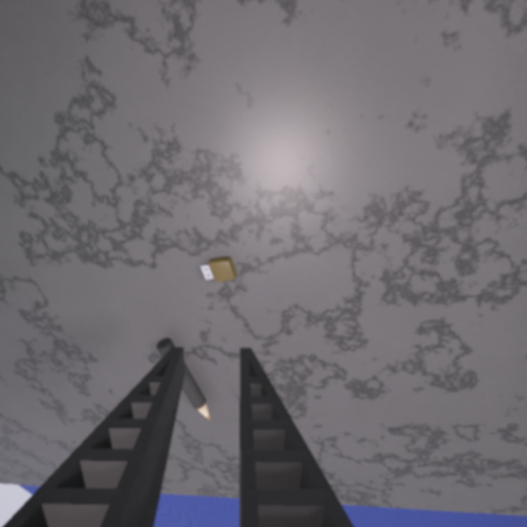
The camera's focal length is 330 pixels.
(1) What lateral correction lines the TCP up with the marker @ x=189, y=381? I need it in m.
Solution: Left: 0.046 m.
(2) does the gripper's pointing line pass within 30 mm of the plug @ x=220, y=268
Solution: Yes.
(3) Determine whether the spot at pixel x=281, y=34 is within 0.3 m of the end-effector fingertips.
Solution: Yes.
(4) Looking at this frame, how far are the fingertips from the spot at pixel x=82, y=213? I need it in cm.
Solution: 22.1 cm.
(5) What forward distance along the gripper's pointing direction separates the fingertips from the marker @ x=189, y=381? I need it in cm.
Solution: 19.4 cm.
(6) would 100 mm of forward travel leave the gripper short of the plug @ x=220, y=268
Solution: Yes.
